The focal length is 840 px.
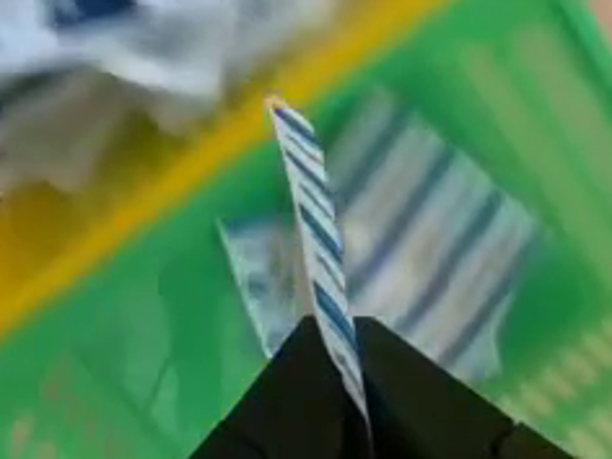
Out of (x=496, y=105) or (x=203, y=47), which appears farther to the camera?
(x=496, y=105)

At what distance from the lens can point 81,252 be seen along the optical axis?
0.516 feet

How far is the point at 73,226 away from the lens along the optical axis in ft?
0.605

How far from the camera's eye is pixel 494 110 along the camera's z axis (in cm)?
21.4

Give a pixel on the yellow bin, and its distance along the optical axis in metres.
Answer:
(1,263), 0.180 metres

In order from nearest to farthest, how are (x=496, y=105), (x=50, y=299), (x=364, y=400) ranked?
(x=364, y=400), (x=50, y=299), (x=496, y=105)

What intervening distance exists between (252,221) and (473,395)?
0.130 m

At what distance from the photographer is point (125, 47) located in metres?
0.166

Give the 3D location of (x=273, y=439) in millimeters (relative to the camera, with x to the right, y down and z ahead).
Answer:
(-3, 18, 74)

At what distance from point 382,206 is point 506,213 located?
3.4 cm

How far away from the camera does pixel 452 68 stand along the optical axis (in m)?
0.215

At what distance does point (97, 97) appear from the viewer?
0.192 m

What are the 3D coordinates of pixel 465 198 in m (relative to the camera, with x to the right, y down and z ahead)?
(0.041, -0.008, 0.221)

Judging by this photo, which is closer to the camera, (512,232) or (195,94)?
(195,94)

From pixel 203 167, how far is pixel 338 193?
2.48 inches

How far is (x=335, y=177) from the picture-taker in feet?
0.703

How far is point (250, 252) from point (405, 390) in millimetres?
128

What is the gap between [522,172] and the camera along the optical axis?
0.729 ft

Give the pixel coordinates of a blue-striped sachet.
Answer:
(315, 250)
